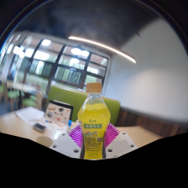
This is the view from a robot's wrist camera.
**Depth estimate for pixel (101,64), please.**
2608mm

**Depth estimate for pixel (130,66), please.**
1307mm

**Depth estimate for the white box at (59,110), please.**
565mm

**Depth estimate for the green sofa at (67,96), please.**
1156mm

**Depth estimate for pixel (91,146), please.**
100mm

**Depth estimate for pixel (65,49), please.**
2189mm

